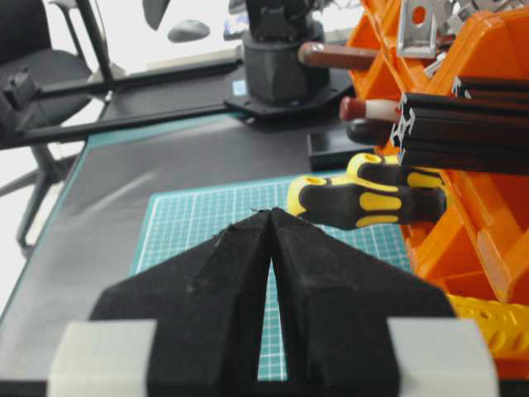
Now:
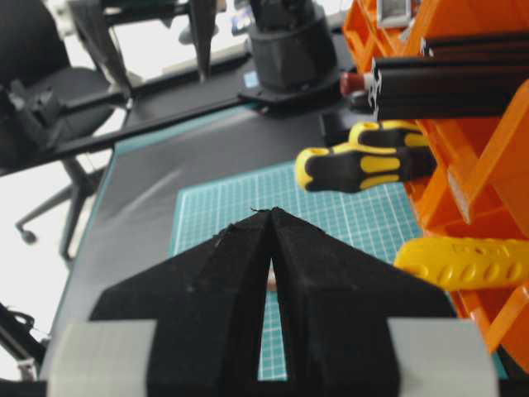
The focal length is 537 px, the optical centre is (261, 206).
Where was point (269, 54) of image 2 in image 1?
[261, 64]
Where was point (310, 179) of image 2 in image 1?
[303, 210]
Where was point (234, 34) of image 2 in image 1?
[226, 38]
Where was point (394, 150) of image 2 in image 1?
[396, 189]
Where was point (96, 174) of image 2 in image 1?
[64, 162]
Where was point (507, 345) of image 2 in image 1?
out of view
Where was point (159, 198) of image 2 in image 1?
[129, 200]
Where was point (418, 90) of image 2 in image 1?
[454, 137]
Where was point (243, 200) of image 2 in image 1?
[219, 213]
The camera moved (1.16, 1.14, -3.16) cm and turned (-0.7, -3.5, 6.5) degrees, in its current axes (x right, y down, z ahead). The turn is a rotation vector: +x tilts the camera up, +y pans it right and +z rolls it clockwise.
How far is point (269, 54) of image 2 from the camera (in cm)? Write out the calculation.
Same point in image 1: (261, 64)
Lens distortion: small
Without the rotation = (261, 64) rotated by (0.7, 3.5, -6.5) degrees = (277, 56)
Parallax in x = 277 − 269 = 8 px, too small to triangulate
Depth ≈ 75.1 cm
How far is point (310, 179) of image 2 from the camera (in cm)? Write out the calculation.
Same point in image 1: (303, 210)
Lens distortion: small
Without the rotation = (303, 210) rotated by (0.7, 3.5, -6.5) degrees = (336, 197)
Parallax in x = 336 − 310 = 26 px
Pixels from centre = 336 − 261 = 75 px
Depth = (focal length × move right − pixels from centre × move ahead) / parallax = (537 × 1.16 − 75 × (-3.16)) / 26 = (622.92 − (-237)) / 26 = 859.92 / 26 = 33.1 cm
